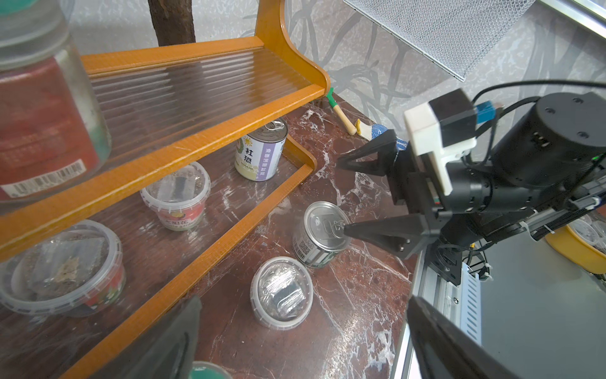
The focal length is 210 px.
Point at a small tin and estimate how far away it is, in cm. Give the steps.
Position in the image: (318, 237)
Opposite edges: (299, 223), (344, 248)
Size in the image = sqrt((344 - 299)^2 + (248 - 223)^2) = 51 px
Physical size: about 6.9 cm
Distance from the camera = focal length * physical size / size in the image = 210 * 6.9 / 51 = 28.4 cm
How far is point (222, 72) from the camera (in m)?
0.265
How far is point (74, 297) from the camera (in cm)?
15.8
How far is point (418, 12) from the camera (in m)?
0.525
